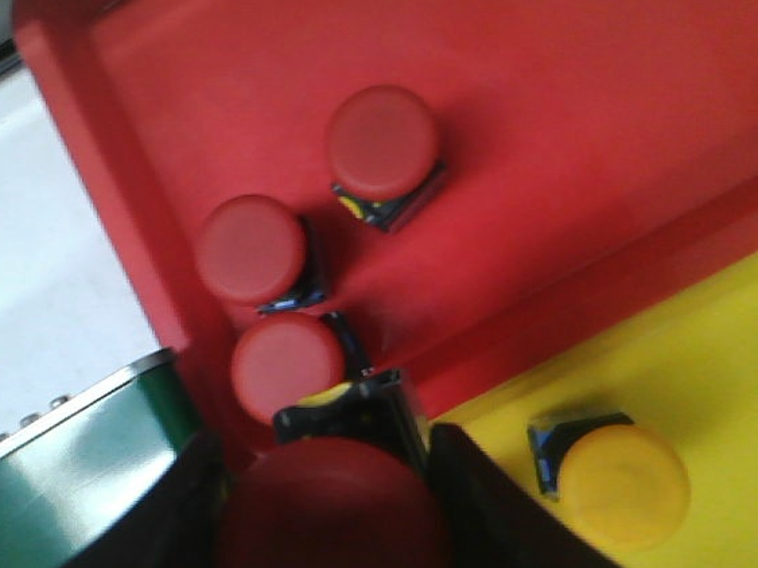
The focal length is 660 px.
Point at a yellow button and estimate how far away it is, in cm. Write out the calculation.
Position in the image: (621, 477)
Endpoints: (608, 425), (639, 549)
Span in the image = sqrt((639 - 608)^2 + (549 - 425)^2) = 128 px
Real span ≈ 3.8 cm
Distance = focal length * real span / span in the image = 660 * 3.8 / 128 = 19.6 cm
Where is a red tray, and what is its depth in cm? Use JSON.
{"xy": [598, 113], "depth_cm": 28.1}
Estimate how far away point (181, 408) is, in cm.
23.8
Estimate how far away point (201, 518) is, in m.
0.089
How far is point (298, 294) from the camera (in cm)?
26.2
